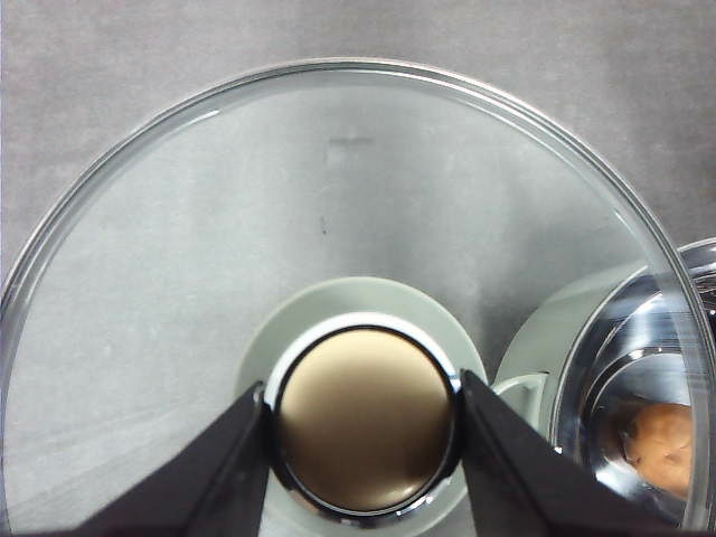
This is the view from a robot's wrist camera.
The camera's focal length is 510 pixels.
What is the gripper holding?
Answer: It is holding the round knob of a clear glass lid.
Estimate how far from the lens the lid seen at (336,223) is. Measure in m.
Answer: 0.419 m.
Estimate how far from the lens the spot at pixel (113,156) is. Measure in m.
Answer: 0.167 m.
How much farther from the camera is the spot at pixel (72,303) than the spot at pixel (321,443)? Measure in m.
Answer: 0.295 m.
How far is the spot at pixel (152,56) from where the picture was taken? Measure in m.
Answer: 0.452 m.
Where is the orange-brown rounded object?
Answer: Inside the shiny metal pot
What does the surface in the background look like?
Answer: It is a plain, mottled grey surface.
